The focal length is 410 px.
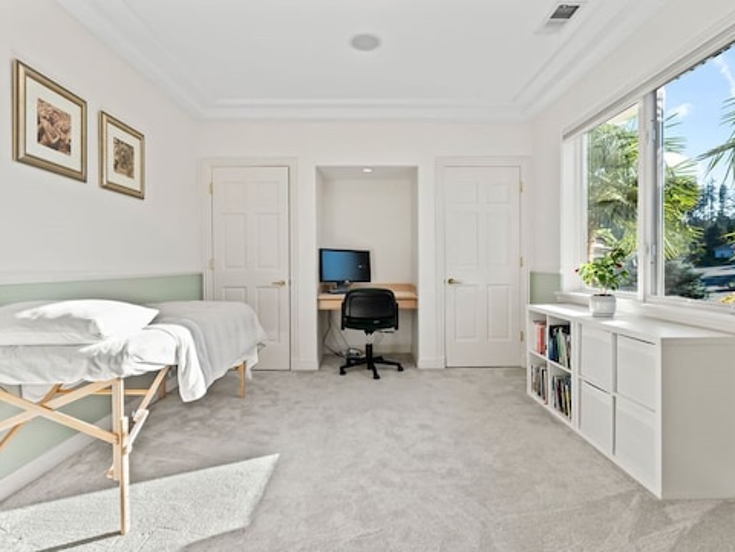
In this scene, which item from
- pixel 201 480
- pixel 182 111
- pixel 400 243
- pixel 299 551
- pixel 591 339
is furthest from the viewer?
pixel 400 243

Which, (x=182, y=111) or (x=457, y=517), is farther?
(x=182, y=111)

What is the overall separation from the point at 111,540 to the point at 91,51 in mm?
2720

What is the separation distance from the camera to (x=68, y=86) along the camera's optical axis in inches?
94.3

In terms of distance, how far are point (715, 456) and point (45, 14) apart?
399 centimetres

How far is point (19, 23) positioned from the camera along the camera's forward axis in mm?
2048

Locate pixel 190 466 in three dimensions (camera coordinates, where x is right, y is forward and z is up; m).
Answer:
(-0.94, 2.20, -1.01)

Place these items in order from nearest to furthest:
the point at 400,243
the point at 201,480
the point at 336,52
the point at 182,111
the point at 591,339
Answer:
the point at 201,480
the point at 591,339
the point at 336,52
the point at 182,111
the point at 400,243

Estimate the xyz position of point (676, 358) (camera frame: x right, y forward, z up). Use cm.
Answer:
(140, 185, -37)

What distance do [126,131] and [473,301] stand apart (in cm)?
333

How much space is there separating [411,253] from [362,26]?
8.72 feet

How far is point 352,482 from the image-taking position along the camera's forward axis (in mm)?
2033

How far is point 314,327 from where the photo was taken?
4.19m

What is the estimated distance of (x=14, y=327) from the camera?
1558 mm

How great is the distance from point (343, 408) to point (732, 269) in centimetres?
249

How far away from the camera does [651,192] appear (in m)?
2.59

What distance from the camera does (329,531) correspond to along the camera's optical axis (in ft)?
5.45

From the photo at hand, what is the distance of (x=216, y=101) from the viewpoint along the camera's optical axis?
390 cm

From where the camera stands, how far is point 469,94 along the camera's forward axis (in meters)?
3.76

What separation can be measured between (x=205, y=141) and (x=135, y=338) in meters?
3.00

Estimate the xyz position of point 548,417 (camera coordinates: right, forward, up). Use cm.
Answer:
(126, 284, -98)

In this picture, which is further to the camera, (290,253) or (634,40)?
(290,253)

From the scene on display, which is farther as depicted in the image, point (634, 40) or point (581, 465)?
point (634, 40)
